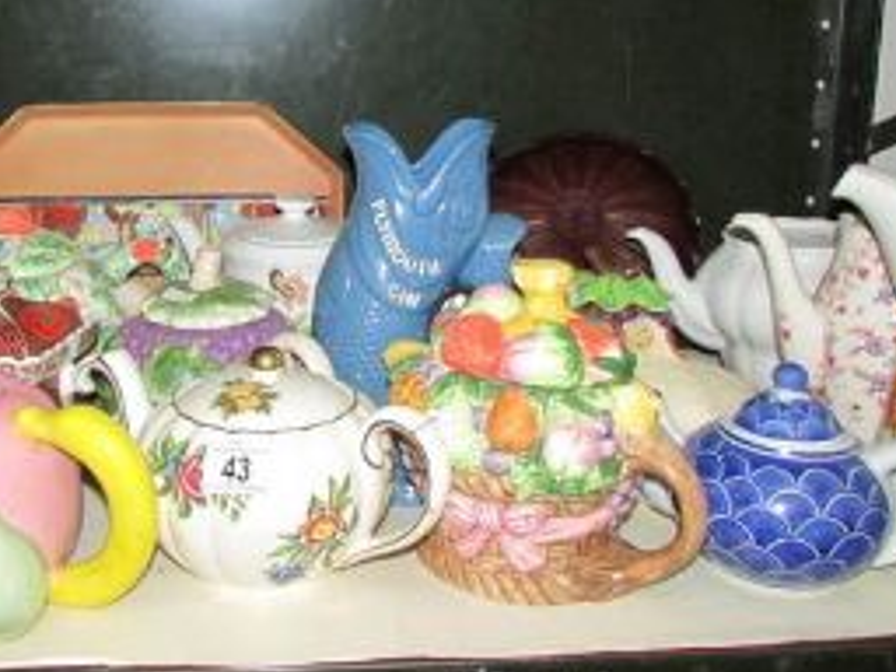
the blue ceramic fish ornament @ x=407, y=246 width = 0.120 m
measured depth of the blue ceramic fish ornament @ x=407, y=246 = 1.183 m
